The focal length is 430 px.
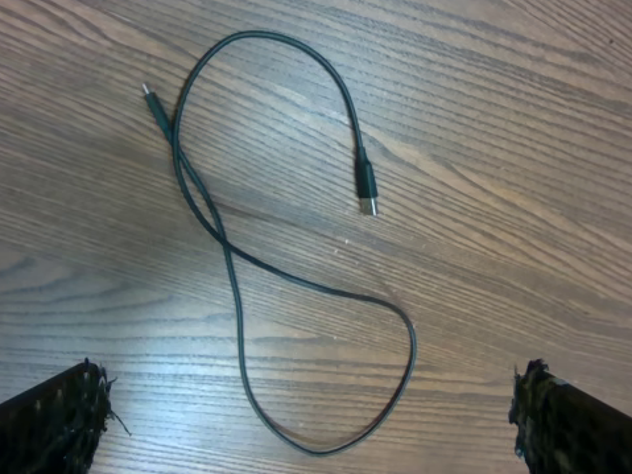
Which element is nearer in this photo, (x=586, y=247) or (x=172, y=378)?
(x=172, y=378)

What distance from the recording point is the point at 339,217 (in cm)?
32.1

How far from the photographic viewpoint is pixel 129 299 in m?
0.302

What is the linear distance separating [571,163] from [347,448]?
31.0 cm

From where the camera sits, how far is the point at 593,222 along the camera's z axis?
37.4 cm

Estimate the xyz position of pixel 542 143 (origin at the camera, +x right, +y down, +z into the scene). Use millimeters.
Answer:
(183, -75, 343)

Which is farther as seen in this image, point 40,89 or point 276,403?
point 276,403

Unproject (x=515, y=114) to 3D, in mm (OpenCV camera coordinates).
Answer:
(155, -95, 331)

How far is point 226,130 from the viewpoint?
28.7 centimetres

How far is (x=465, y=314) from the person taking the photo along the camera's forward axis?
369 millimetres

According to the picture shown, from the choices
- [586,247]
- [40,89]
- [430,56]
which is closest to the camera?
[40,89]

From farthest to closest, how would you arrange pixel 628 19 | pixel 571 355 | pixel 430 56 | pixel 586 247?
pixel 571 355, pixel 586 247, pixel 628 19, pixel 430 56

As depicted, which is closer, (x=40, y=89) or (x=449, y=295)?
(x=40, y=89)

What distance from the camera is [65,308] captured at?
294 mm

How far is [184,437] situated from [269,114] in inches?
10.18

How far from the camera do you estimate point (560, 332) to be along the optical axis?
0.397 metres

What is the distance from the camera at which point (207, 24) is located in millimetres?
269

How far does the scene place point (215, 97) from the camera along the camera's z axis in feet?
0.920

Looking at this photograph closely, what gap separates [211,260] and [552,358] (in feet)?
1.079

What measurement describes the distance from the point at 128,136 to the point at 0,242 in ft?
0.352

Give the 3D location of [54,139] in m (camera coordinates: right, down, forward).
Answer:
(-0.163, -0.061, 0.266)

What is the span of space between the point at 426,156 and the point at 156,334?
240mm

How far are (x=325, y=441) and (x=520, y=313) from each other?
0.677 ft
